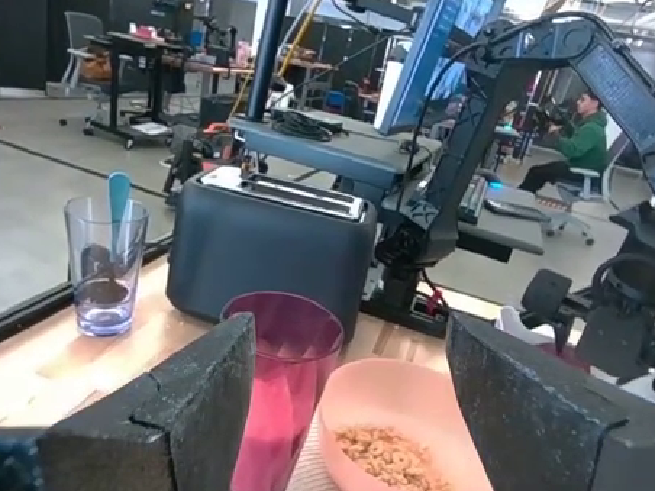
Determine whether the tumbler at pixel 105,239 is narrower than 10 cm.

Yes.

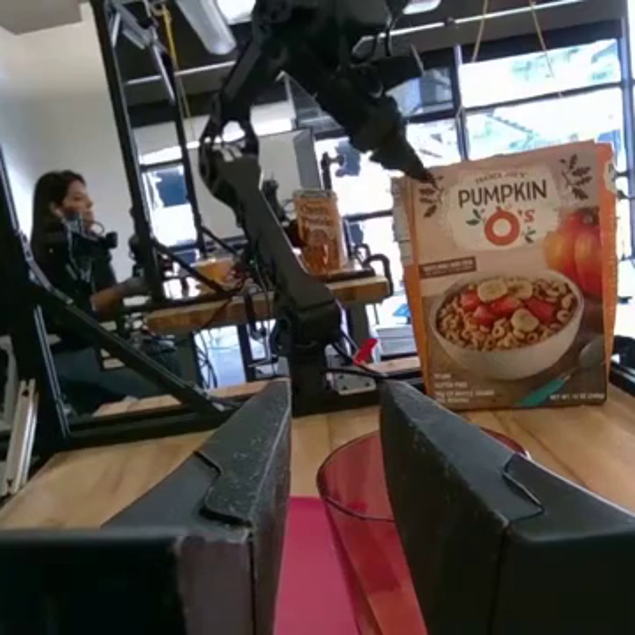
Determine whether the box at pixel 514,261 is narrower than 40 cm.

Yes.

